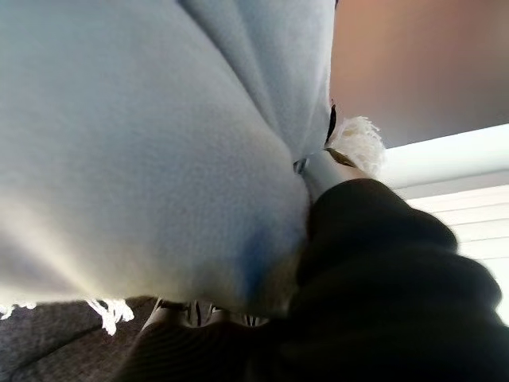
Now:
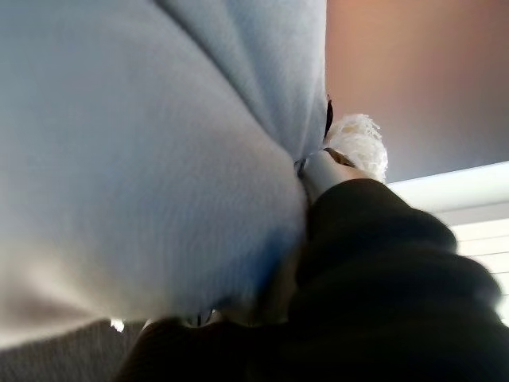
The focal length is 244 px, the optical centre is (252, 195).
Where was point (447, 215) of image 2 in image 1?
[418, 189]
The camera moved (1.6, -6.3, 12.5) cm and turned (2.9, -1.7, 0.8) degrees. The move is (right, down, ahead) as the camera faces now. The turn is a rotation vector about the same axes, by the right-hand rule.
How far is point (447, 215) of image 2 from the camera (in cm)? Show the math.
Same point in image 1: (418, 189)
Lens distortion: small
With the camera's turn undone = (418, 189) rotated by (-2.9, 1.7, -0.8) degrees = (429, 199)
Parallax in x = 429 - 447 = -18 px
Pixels from centre = 429 - 252 = 177 px
Depth = (focal length × move right - pixels from centre × move ahead) / parallax = (244 × 1.6 - 177 × 12.5) / (-18) = (390.4 - 2212.5) / (-18) = -1822.1 / (-18) = 101.2 cm
